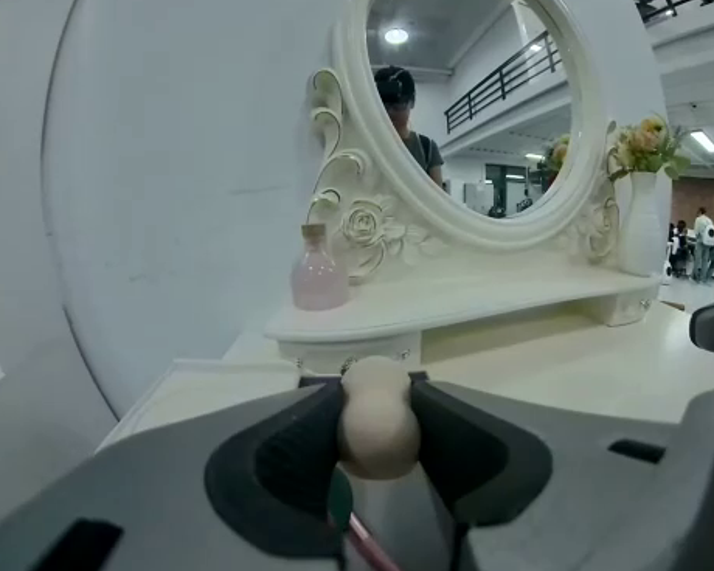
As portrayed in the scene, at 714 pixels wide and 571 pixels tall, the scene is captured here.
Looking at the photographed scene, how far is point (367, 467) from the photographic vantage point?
80 mm

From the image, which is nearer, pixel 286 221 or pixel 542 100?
pixel 286 221

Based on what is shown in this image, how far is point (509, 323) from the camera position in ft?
1.245

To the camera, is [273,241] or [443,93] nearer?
[273,241]

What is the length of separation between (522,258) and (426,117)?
5.958m

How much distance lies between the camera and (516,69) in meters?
2.757

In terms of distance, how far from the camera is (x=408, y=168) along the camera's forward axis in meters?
0.301

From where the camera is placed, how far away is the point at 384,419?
83 mm

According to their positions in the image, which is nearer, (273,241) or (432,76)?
(273,241)

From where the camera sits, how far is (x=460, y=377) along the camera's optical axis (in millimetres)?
275

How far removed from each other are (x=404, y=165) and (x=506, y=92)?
5340 millimetres

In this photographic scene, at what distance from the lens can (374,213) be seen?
1.044 feet

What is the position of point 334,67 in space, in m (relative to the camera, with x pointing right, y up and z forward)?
(-0.036, 0.307, 0.254)

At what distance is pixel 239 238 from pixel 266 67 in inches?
11.45

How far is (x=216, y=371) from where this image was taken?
0.672 feet

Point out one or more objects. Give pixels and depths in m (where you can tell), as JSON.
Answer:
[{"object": "thin pink stick", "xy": [384, 568]}, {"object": "sponge", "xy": [377, 419], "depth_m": 0.083}]

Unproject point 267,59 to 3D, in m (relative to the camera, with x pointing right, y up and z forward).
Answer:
(-0.152, 0.363, 0.273)

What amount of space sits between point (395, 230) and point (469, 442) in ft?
1.024
